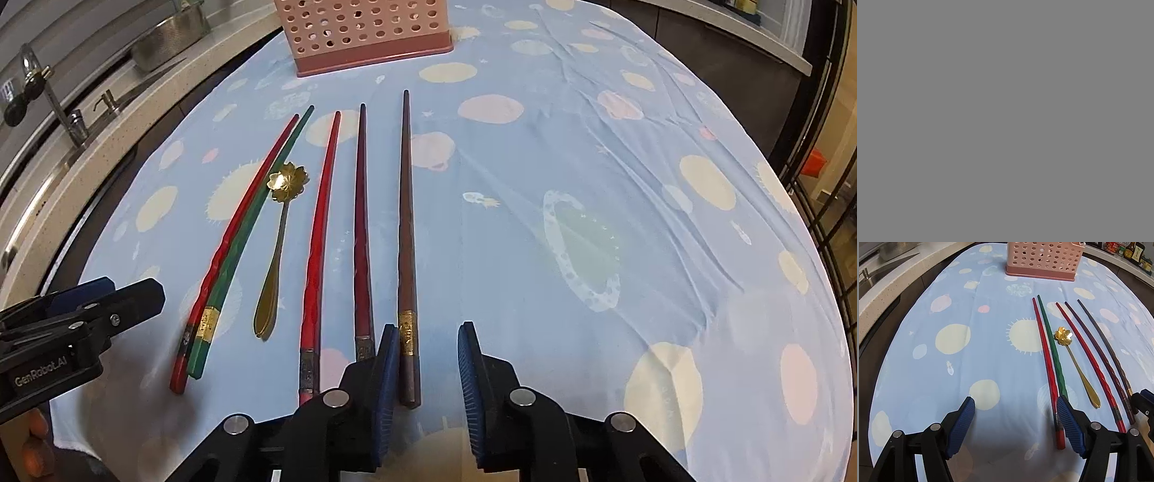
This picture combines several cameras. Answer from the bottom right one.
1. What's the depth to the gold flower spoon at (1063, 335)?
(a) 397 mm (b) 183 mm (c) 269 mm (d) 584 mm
(b)
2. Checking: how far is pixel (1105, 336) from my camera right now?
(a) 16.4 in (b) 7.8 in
(b)
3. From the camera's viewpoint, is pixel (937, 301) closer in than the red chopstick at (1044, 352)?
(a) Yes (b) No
(b)
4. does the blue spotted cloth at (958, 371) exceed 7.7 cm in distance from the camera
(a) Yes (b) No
(a)
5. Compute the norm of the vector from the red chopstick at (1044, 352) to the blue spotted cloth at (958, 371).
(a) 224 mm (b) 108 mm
(b)
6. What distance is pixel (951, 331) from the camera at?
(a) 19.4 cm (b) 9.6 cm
(a)
